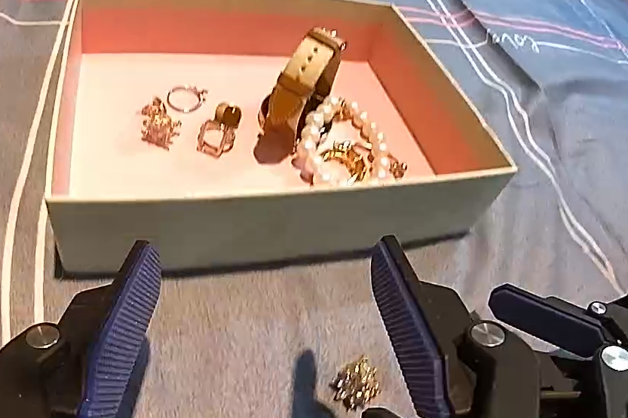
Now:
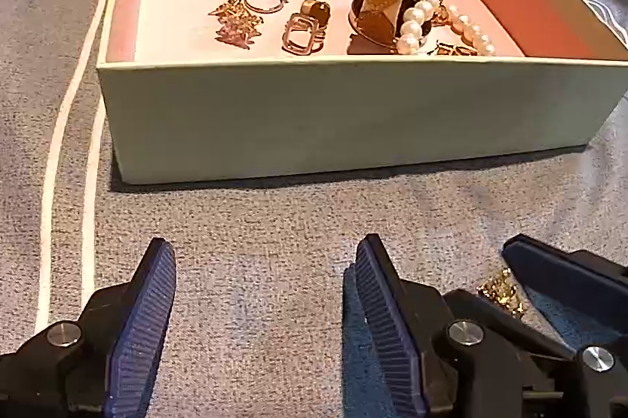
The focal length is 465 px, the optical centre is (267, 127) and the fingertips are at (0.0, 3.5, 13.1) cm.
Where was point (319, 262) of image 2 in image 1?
[220, 341]
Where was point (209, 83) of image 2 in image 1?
[130, 214]
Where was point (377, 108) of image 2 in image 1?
[265, 225]
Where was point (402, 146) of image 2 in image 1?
[291, 246]
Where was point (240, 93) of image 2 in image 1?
[155, 219]
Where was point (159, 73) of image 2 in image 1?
[91, 208]
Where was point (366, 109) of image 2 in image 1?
[255, 226]
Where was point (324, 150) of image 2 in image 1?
[226, 251]
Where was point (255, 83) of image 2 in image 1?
[166, 214]
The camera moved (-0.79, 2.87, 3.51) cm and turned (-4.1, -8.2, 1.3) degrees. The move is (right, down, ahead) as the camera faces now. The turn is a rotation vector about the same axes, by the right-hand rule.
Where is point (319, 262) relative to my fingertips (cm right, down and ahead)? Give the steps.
Match in image 1: (220, 341)
Lens distortion: too large to triangulate
Depth ≈ 13.2 cm
Right of the camera ≈ 1.5 cm
Down from the camera ≈ 4.0 cm
Offset = (right, down, depth) - fingertips = (1.5, 4.0, 13.2) - (0.0, 3.5, 13.1) = (1.5, 0.5, 0.1) cm
Between the fingers? yes
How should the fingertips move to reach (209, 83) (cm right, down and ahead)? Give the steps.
Match in image 1: (130, 214)
Lens distortion: small
Without the rotation = (130, 214) rotated by (4.1, 8.2, -1.3) degrees = (202, 180)
Parallax in y = 180 - 83 = 97 px
Pixels from centre = 180 - 127 = 53 px
Depth = (focal length × move down - pixels from centre × move ahead) / parallax = (465 × 2.87 - 53 × 3.51) / 97 = (1334.55 - 186.03) / 97 = 1148.52 / 97 = 11.8 cm
Right of the camera = (x - centre x) × depth / focal length = (209 - 267) × 11.8 / 465 = -1.5 cm
Down from the camera = (y - centre y) × depth / focal length = (83 - 127) × 11.8 / 465 = -1.1 cm
Offset = (right, down, depth) - fingertips = (-1.5, -1.1, 11.8) - (0.0, 3.5, 13.1) = (-1.5, -4.6, -1.3) cm
Between the fingers? no
